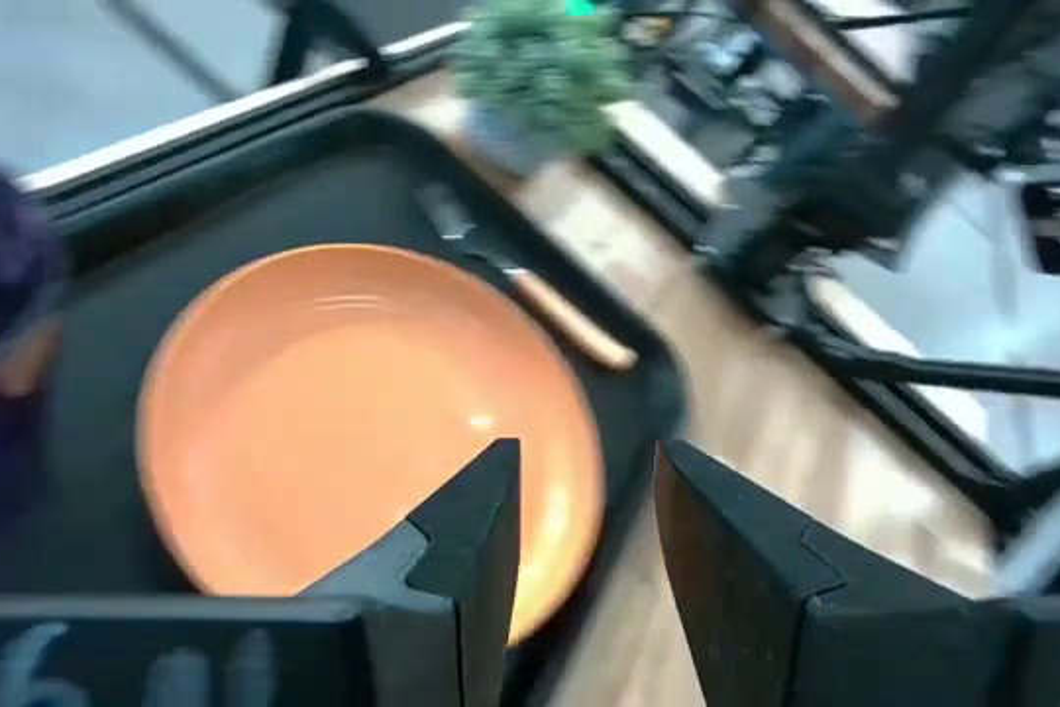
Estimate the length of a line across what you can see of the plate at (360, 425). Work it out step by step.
Real size: about 25.3 cm
Opposite edges: (141, 395), (603, 468)
Size in pixels = sqrt((603 - 141)^2 + (468 - 395)^2) = 468 px
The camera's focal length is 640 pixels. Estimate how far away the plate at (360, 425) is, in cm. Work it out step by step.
Distance = focal length * real size / size in pixels = 640 * 25.3 / 468 = 34.6 cm
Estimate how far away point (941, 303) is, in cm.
312.3
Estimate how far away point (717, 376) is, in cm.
57.5
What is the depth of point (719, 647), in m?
0.080
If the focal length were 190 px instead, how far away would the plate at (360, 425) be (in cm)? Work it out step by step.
Distance = focal length * real size / size in pixels = 190 * 25.3 / 468 = 10.3 cm
